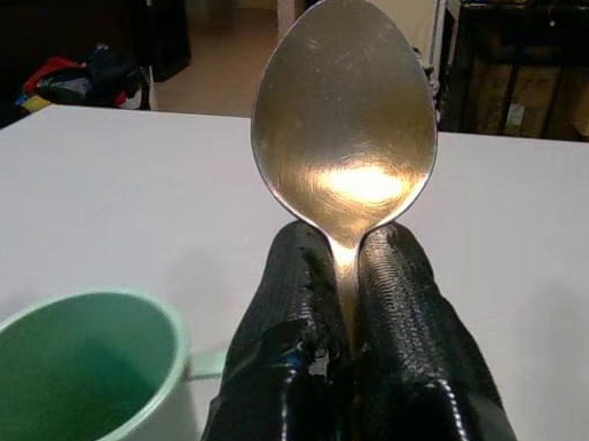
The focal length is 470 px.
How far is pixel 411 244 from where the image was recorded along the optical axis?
93mm

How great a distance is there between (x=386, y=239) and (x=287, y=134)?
0.04 metres

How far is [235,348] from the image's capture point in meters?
0.07

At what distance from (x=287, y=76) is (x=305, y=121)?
0.01 m

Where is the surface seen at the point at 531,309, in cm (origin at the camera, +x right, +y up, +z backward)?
(15.4, -5.8, -30.1)

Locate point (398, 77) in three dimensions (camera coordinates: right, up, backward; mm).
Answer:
(25, 35, -112)

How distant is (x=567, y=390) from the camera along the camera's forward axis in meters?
0.25

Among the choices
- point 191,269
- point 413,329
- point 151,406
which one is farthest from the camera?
point 191,269

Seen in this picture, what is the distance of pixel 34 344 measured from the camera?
0.19m

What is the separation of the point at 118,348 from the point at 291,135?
14.5 cm

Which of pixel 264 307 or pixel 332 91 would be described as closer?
pixel 264 307

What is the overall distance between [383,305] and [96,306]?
162 millimetres

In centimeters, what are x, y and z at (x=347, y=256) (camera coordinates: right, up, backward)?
(1.1, -0.8, -10.0)

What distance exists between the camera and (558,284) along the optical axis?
320 mm

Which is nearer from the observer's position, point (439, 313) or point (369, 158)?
point (439, 313)

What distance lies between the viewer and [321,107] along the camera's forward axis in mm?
114

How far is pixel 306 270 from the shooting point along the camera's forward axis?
7.6 cm

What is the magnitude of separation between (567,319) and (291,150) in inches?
10.42

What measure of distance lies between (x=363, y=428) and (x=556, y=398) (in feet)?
0.76

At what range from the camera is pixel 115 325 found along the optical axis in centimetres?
20.4

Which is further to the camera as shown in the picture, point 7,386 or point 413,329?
point 7,386

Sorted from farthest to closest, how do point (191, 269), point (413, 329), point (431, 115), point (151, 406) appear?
point (191, 269), point (151, 406), point (431, 115), point (413, 329)

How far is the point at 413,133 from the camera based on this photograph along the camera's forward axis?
108mm
